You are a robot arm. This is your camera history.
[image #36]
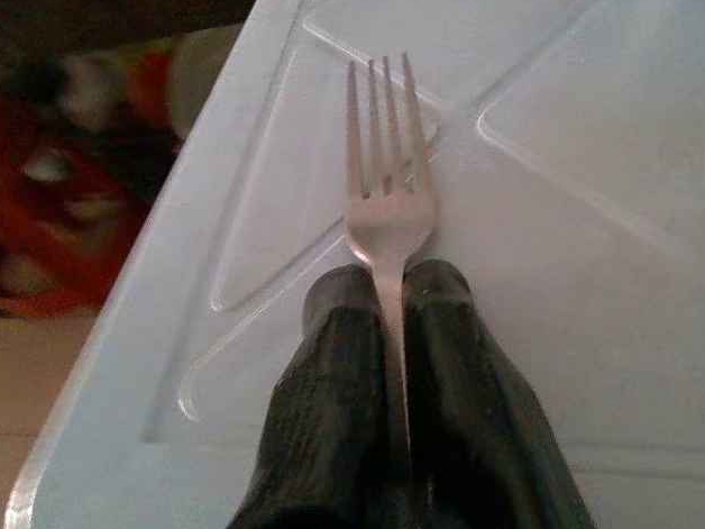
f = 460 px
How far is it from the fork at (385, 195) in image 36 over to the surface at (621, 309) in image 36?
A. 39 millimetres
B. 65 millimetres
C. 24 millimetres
B.
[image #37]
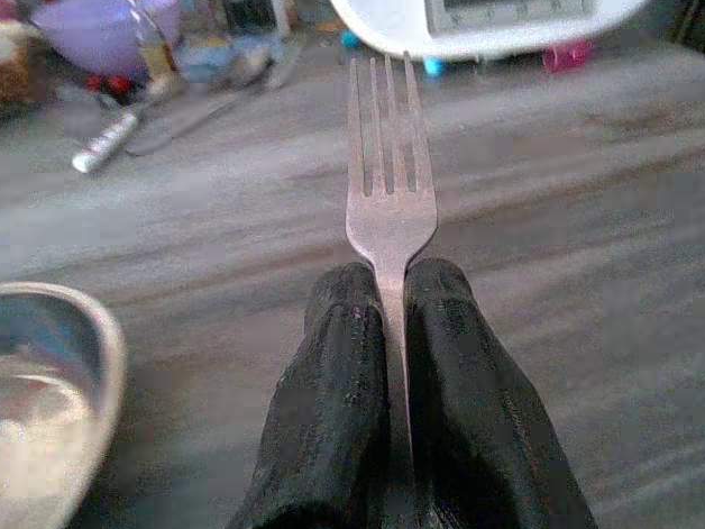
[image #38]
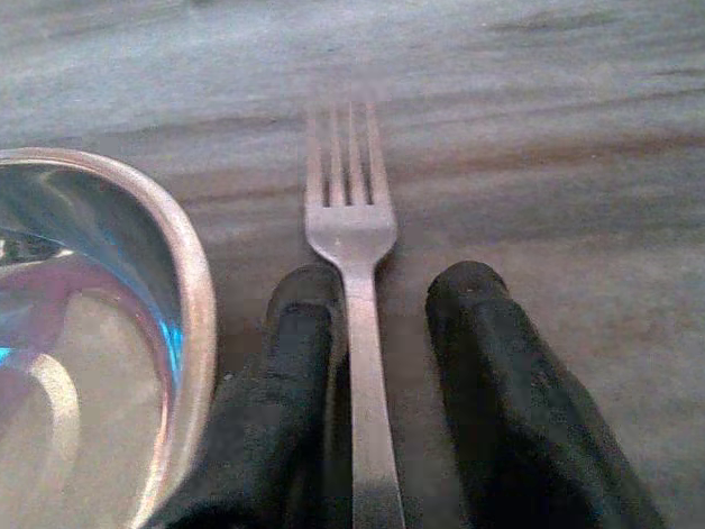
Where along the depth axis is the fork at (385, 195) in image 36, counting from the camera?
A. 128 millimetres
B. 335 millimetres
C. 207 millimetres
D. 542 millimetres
A.
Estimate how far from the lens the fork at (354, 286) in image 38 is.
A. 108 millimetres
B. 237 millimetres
A.
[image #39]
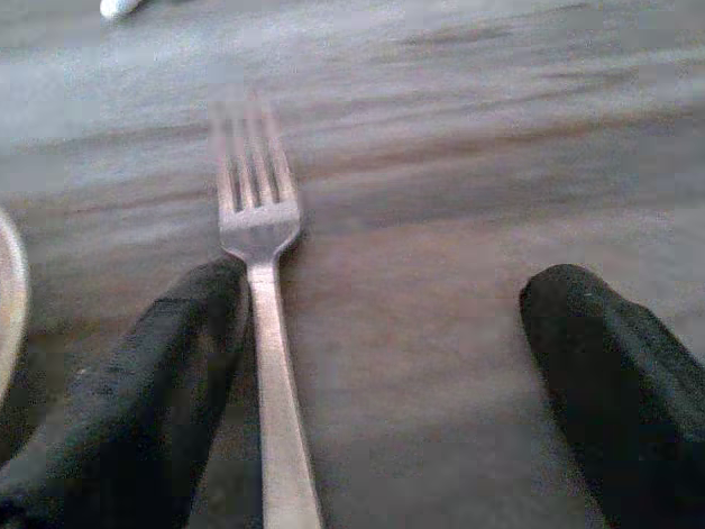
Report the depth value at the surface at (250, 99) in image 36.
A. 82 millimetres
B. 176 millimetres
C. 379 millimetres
B.
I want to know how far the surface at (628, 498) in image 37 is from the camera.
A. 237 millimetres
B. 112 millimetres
B.
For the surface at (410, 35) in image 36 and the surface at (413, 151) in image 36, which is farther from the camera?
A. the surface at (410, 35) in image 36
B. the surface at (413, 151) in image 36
A.
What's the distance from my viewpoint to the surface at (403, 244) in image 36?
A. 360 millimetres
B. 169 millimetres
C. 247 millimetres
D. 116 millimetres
D.
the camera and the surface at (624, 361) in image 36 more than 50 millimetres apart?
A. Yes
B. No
A.
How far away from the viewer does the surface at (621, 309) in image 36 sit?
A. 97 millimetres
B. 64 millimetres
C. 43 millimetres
A.
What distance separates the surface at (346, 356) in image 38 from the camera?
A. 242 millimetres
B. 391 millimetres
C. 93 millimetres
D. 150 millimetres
C.
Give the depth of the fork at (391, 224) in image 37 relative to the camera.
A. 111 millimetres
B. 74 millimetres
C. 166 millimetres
A.
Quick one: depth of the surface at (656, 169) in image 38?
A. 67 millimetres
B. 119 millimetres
B.
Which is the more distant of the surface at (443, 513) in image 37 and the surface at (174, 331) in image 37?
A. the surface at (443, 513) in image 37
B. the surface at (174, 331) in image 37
B.
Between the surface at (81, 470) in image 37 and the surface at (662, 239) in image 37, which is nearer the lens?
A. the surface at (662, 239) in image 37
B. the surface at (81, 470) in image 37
B.
